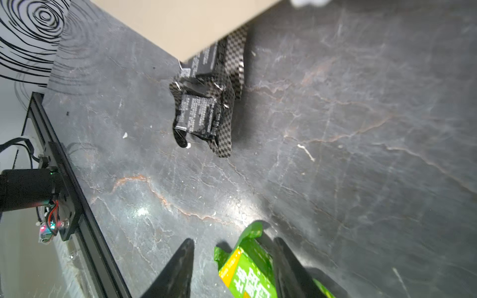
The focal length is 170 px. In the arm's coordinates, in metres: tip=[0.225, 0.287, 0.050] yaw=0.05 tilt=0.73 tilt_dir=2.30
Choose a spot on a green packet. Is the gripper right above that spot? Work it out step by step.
Green packet: at (248, 268)
Going straight down, the gripper lands at: (260, 221)
Gap right in the picture ~ -0.003 m
Gap up in the picture ~ -0.026 m
Picture right, in the arm's axes = (cos(yaw), sin(yaw)) = (cos(0.05), sin(0.05)) = (0.999, 0.050)
Picture up, in the arm's axes = (-sin(yaw), cos(yaw)) = (-0.050, 0.999)
Move = gap right * picture right + gap up * picture up = -0.003 * (0.999, 0.050) + (-0.026) * (-0.050, 0.999) = (-0.002, -0.026) m
Goal = tip + move = (0.225, 0.287) + (-0.002, -0.026) = (0.223, 0.261) m
Distance to move = sqrt((-0.002)**2 + (-0.026)**2) = 0.026 m
Lined up (within 0.02 m)? 0.026 >= 0.02, so no
